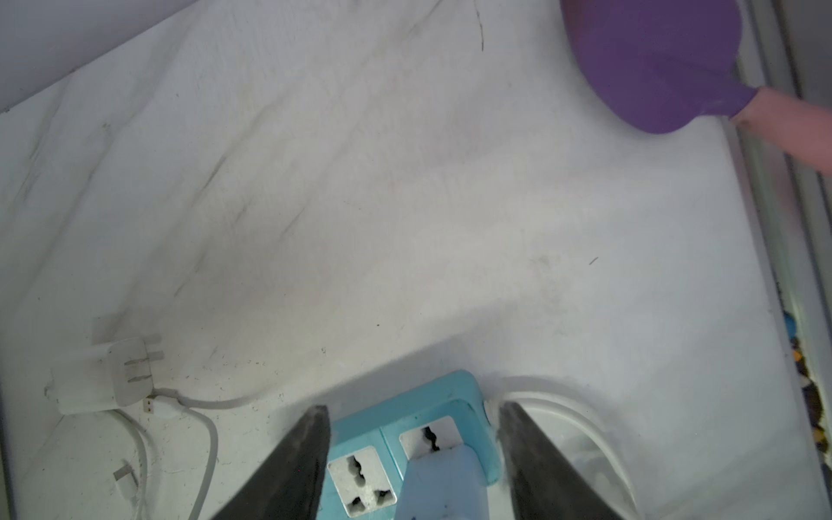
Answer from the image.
As shown by the wrist cam, the gripper reaches the light-blue power strip seen at (374, 427) in aim by moving down.
To line up with the light-blue power strip seen at (374, 427), the gripper must shift left.
